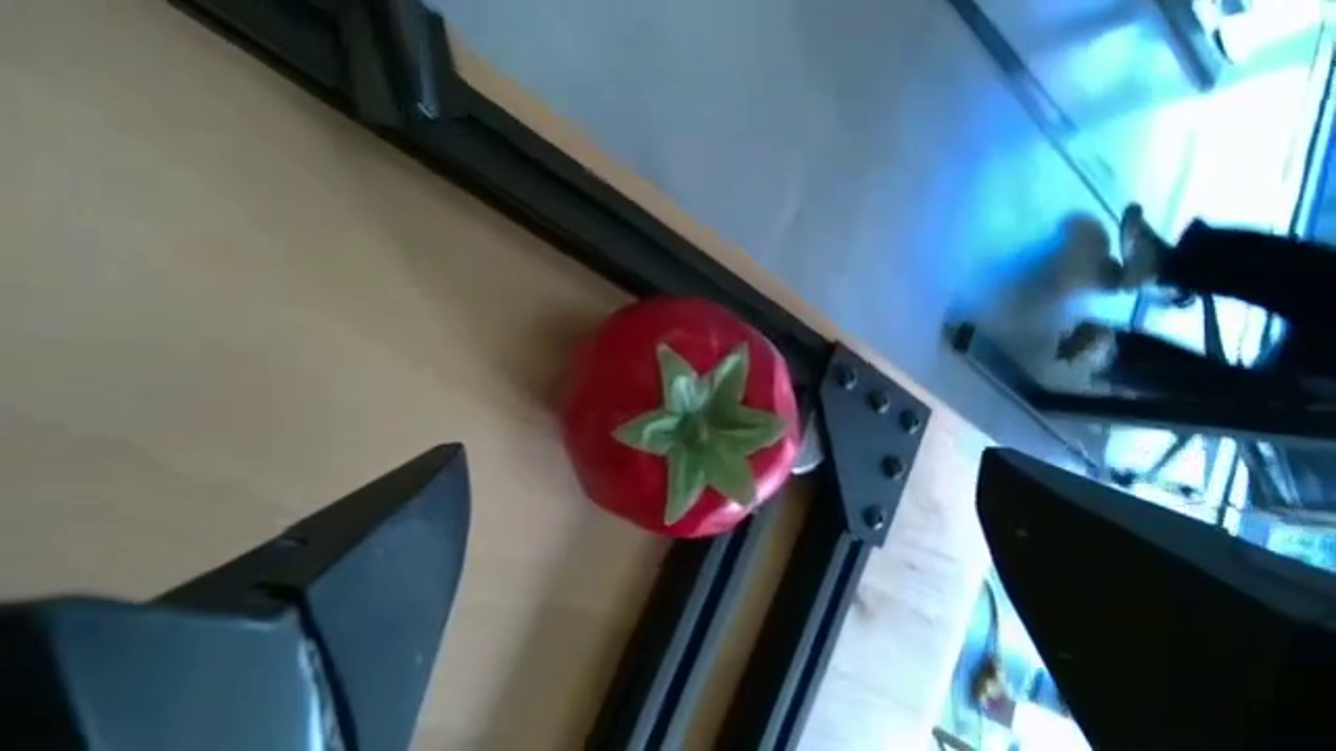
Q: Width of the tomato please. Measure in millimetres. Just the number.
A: 71
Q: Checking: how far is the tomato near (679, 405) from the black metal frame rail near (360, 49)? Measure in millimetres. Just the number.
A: 122
